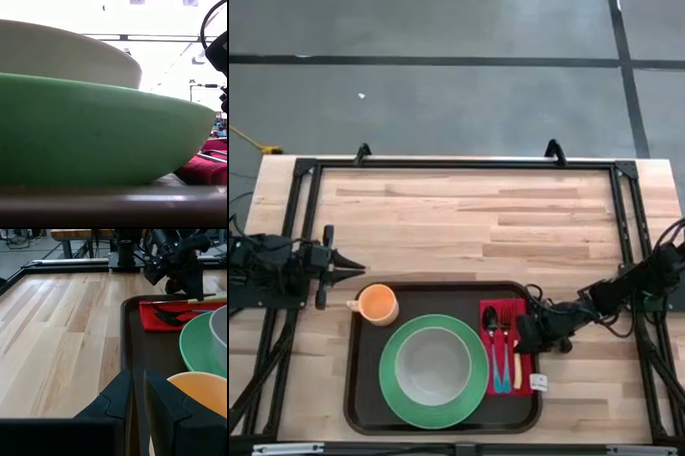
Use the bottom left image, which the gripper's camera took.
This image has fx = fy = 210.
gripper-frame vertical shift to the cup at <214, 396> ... 6 cm down
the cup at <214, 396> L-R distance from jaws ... 8 cm to the right
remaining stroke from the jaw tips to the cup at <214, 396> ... 7 cm
